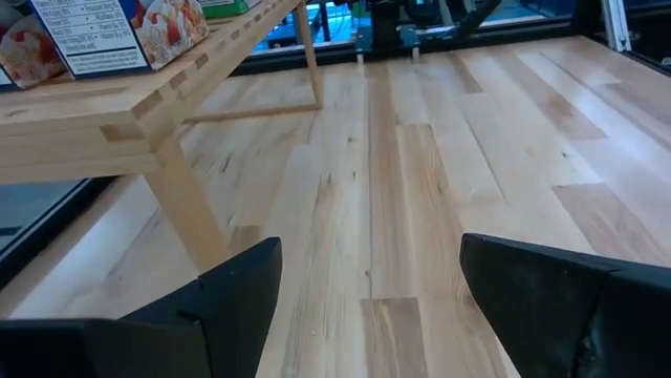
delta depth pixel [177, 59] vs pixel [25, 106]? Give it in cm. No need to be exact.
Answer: 3 centimeters
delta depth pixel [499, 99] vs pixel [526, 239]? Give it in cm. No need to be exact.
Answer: 21 centimeters
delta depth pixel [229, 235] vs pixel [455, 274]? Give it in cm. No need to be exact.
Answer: 7 centimeters
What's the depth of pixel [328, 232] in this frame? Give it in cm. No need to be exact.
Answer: 31 centimeters
